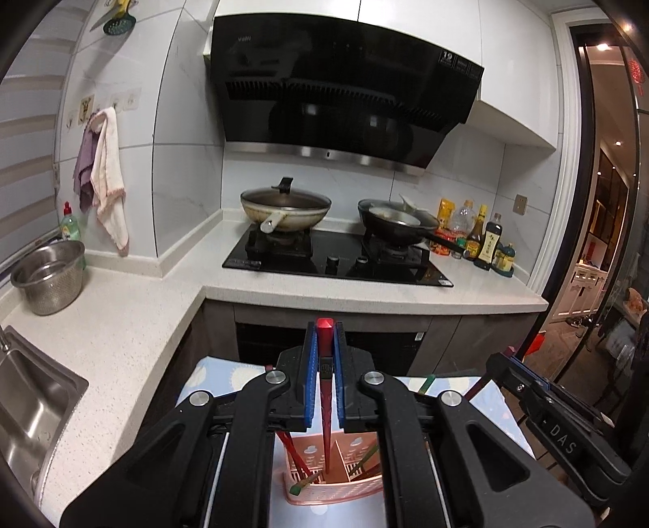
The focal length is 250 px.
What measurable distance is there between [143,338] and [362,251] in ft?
2.559

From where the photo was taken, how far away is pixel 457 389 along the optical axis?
0.443m

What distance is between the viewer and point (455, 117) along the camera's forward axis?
685 millimetres

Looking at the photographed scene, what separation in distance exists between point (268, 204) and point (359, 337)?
493 mm

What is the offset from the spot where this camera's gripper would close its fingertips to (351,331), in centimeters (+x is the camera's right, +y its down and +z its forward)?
(7.7, 16.2, 57.5)

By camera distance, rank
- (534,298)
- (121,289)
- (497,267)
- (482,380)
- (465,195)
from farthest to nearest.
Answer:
(465,195), (497,267), (534,298), (121,289), (482,380)

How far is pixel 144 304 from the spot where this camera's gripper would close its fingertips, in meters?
0.547

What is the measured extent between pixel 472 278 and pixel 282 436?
3.119 ft

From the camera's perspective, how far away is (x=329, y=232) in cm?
111.3

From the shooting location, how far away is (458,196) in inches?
45.19

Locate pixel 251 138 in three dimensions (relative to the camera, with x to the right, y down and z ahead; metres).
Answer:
(-0.302, -0.514, 0.905)

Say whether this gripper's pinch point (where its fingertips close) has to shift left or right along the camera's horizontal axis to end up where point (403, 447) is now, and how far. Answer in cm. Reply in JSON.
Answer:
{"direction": "right", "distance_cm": 2.0}

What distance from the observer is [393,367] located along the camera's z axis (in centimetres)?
79.9

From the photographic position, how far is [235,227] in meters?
1.023

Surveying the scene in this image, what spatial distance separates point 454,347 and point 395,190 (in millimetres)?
747

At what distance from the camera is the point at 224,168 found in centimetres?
102.0

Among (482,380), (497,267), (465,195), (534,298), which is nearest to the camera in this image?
(482,380)

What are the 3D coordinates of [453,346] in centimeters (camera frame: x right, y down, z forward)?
(46.9, 30.3, 78.9)

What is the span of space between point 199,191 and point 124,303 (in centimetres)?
50.4

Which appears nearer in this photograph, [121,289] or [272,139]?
[121,289]

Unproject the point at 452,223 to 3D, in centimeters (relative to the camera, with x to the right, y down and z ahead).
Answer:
(66.0, -20.9, 116.5)

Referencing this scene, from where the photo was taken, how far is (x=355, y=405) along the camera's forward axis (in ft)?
0.232

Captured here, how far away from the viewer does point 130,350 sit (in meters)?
0.341

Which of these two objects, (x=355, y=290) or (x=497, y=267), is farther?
(x=497, y=267)

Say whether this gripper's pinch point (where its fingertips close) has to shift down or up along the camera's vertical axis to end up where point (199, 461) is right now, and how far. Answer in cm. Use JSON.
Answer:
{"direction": "down", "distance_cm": 1.9}

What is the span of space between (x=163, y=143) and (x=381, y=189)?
92.5 cm

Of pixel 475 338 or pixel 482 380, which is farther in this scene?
pixel 475 338
